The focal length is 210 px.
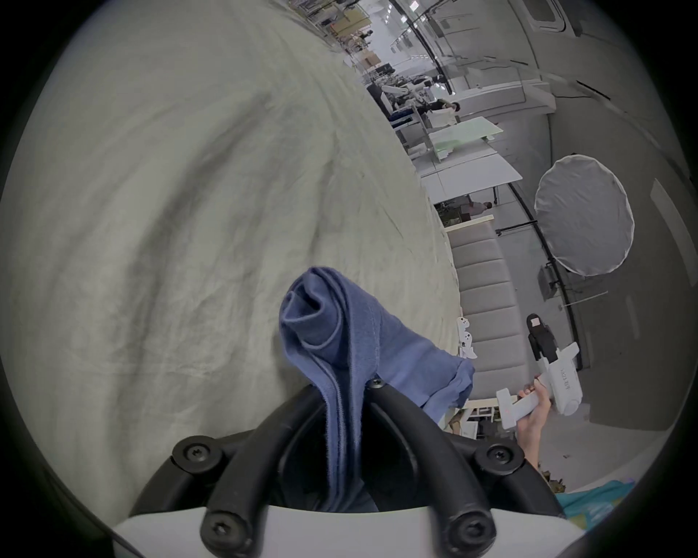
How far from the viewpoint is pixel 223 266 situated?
9.6cm

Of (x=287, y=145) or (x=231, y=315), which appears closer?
(x=231, y=315)

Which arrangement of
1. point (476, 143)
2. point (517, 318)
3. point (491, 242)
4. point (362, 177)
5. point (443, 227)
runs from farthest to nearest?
point (476, 143) → point (443, 227) → point (491, 242) → point (517, 318) → point (362, 177)

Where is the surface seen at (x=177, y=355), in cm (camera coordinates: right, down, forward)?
(-7.5, 3.3, 6.6)

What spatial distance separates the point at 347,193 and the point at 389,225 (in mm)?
125

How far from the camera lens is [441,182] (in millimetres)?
2949

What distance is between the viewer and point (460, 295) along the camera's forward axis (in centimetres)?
113.2

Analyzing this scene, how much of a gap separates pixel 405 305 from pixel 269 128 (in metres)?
0.29

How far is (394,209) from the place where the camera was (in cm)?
38.7

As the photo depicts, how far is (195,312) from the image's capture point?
79 millimetres

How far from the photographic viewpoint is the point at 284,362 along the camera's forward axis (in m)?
0.11

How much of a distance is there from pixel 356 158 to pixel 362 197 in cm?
7.9

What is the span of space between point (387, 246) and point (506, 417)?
1.363ft

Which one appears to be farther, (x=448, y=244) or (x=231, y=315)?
(x=448, y=244)

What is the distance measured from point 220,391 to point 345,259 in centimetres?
15.1

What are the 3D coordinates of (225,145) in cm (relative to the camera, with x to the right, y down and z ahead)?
(-8.3, -9.0, 10.3)

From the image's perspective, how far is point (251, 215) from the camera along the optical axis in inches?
4.58

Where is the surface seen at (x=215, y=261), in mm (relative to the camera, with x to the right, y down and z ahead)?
(-69, -10, 92)

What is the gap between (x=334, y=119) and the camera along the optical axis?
0.26 m

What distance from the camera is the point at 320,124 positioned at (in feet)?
0.71

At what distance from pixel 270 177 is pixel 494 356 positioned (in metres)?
1.20

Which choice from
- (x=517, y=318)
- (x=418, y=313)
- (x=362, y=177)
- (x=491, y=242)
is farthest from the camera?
(x=491, y=242)

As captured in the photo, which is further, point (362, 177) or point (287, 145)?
point (362, 177)
